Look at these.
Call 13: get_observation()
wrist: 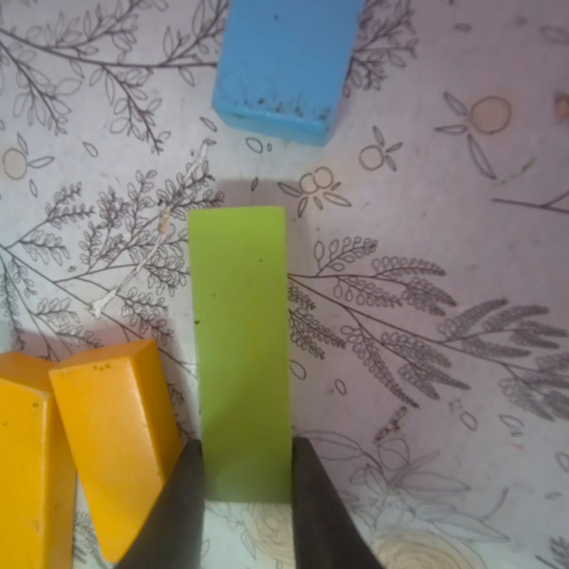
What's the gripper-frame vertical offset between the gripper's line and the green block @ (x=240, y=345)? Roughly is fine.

0.04 m up in the tool frame.

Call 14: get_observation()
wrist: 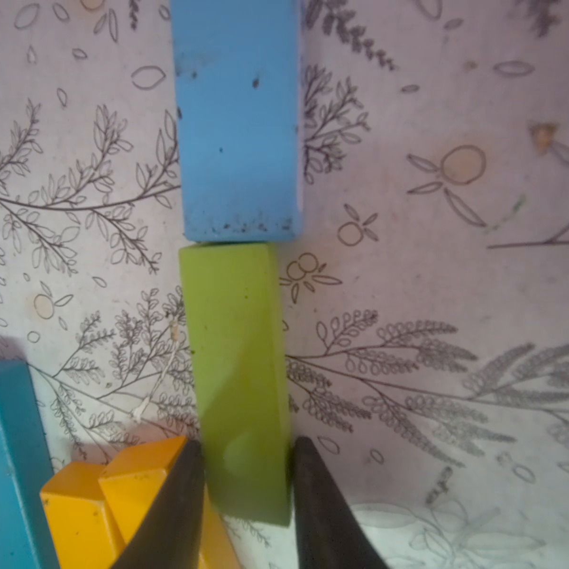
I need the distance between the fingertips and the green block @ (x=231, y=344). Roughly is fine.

The green block @ (x=231, y=344) is 0.04 m away.

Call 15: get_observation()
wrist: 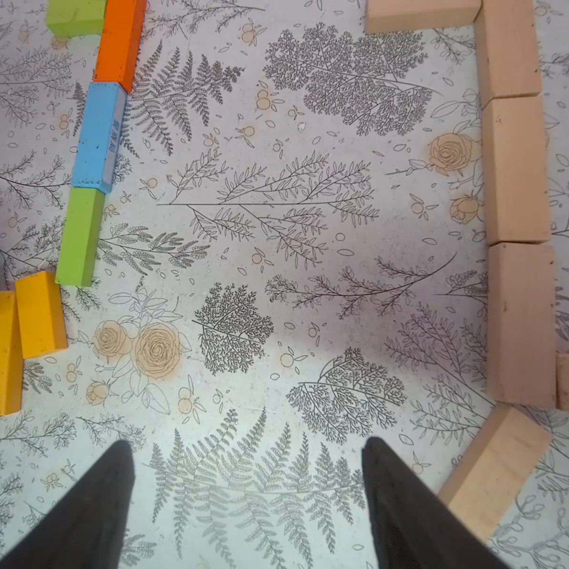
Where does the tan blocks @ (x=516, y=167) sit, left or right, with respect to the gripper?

Right, I think.

